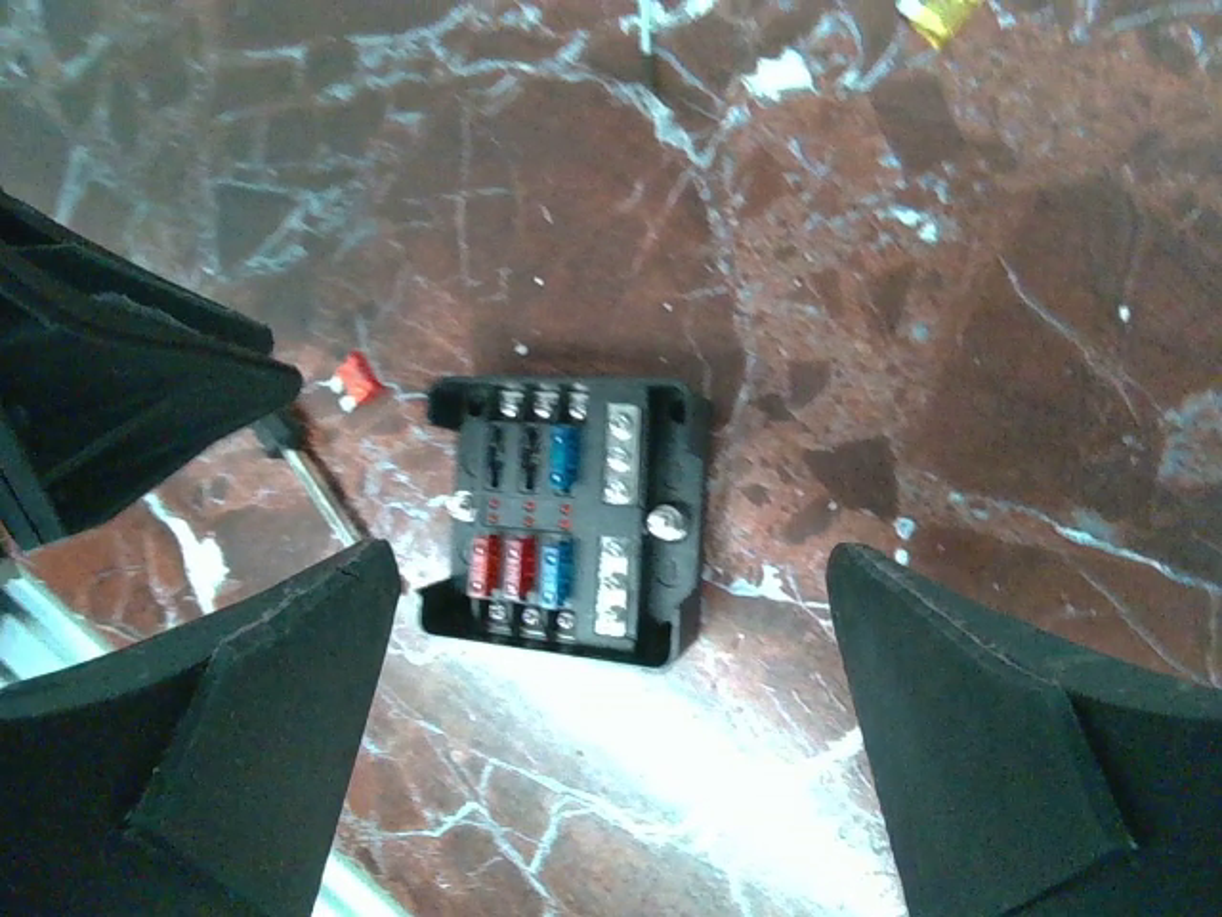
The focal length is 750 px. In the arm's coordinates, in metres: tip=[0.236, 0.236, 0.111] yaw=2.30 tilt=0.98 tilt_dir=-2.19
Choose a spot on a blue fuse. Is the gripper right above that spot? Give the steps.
Blue fuse: at (566, 438)
Spot straight below the gripper: (690, 541)
Gap right in the image ≈ -0.034 m
Gap up in the image ≈ 0.031 m
Image right, in the arm's axes = (cos(yaw), sin(yaw)) = (cos(2.30), sin(2.30)) = (-0.666, 0.746)
Image up, in the arm's axes = (-sin(yaw), cos(yaw)) = (-0.746, -0.666)
Move = gap right * image right + gap up * image up = -0.034 * (-0.666, 0.746) + 0.031 * (-0.746, -0.666) = (0.000, -0.046) m
Goal = tip + move = (0.236, 0.236) + (0.000, -0.046) = (0.236, 0.190) m
Distance to move = sqrt(0.000^2 + (-0.046)^2) = 0.046 m
Lined up (within 0.02 m)? 0.046 >= 0.02, so no
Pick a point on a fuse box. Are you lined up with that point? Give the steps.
Fuse box: at (579, 476)
Spot straight below the gripper: (690, 541)
Gap right in the image ≈ -0.032 m
Gap up in the image ≈ 0.020 m
Image right, in the arm's axes = (cos(yaw), sin(yaw)) = (cos(2.30), sin(2.30)) = (-0.666, 0.746)
Image up, in the arm's axes = (-sin(yaw), cos(yaw)) = (-0.746, -0.666)
Move = gap right * image right + gap up * image up = -0.032 * (-0.666, 0.746) + 0.020 * (-0.746, -0.666) = (0.006, -0.037) m
Goal = tip + move = (0.236, 0.236) + (0.006, -0.037) = (0.242, 0.199) m
Distance to move = sqrt(0.006^2 + (-0.037)^2) = 0.037 m
Lined up (within 0.02 m)? 0.037 >= 0.02, so no
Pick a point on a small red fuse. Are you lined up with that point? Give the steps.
Small red fuse: at (354, 381)
Spot straight below the gripper: (690, 541)
Gap right in the image ≈ -0.136 m
Gap up in the image ≈ 0.061 m
Image right, in the arm's axes = (cos(yaw), sin(yaw)) = (cos(2.30), sin(2.30)) = (-0.666, 0.746)
Image up, in the arm's axes = (-sin(yaw), cos(yaw)) = (-0.746, -0.666)
Move = gap right * image right + gap up * image up = -0.136 * (-0.666, 0.746) + 0.061 * (-0.746, -0.666) = (0.045, -0.142) m
Goal = tip + move = (0.236, 0.236) + (0.045, -0.142) = (0.281, 0.094) m
Distance to move = sqrt(0.045^2 + (-0.142)^2) = 0.149 m
Lined up (within 0.02 m)? 0.149 >= 0.02, so no
